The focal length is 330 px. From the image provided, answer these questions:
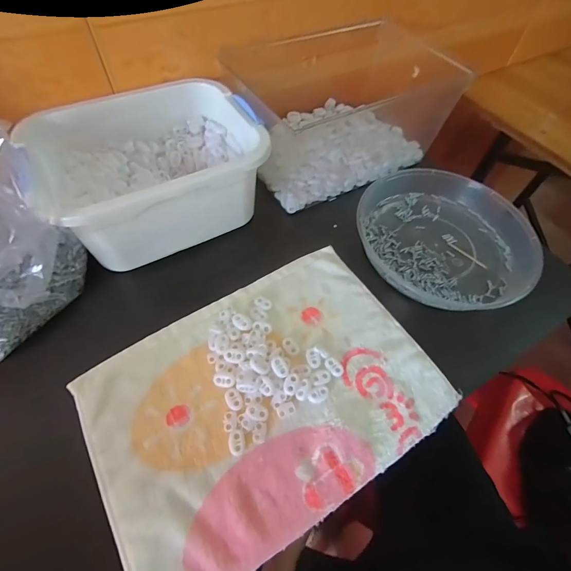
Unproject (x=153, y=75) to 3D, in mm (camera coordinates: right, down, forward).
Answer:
(-168, -267, 415)

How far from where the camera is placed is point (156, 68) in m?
0.410

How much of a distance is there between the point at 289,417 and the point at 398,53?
560 mm

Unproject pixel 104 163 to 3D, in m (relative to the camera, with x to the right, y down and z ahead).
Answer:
(-0.225, -0.151, 0.407)

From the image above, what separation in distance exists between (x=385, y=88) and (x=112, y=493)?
663 millimetres

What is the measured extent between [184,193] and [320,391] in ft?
0.836

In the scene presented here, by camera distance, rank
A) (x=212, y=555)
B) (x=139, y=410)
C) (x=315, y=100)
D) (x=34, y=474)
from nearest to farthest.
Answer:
(x=212, y=555) < (x=139, y=410) < (x=34, y=474) < (x=315, y=100)

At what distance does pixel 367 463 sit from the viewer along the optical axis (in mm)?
305

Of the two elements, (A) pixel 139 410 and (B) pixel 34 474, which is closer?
(A) pixel 139 410

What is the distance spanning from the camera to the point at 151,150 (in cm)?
44.7

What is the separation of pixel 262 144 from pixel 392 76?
1.060ft

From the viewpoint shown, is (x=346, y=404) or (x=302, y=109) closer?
(x=346, y=404)

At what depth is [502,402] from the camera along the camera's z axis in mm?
637

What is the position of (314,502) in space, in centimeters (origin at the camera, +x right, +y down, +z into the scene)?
(2.5, 19.0, 28.6)

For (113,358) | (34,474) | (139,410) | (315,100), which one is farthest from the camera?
(315,100)

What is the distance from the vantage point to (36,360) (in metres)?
0.408

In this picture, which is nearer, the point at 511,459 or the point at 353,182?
the point at 353,182

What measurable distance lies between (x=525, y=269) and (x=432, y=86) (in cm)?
31.2

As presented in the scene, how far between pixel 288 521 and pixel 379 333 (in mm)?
205

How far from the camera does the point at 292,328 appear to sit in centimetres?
37.3

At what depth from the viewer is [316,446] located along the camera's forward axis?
308 millimetres

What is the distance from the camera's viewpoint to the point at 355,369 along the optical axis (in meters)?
0.352

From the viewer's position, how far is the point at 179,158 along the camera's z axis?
0.452m
